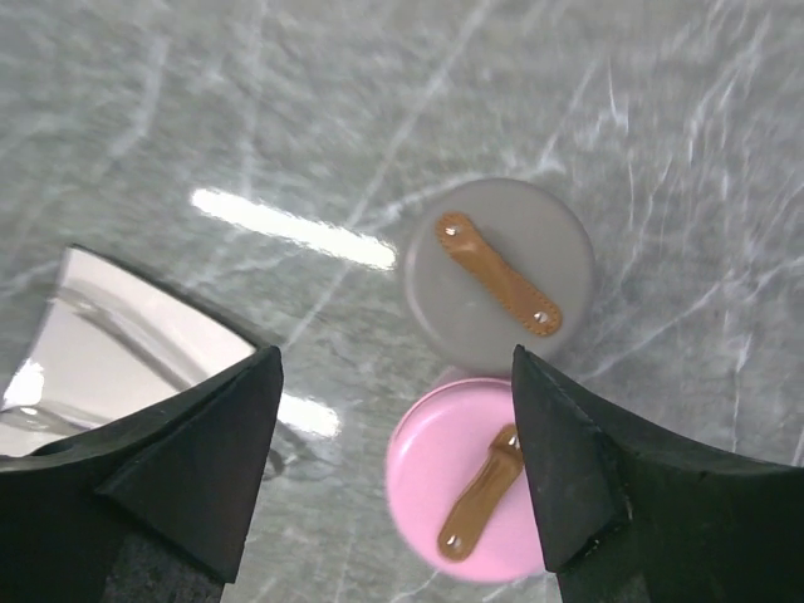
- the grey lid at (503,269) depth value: 249 millimeters
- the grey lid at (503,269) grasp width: 100 millimeters
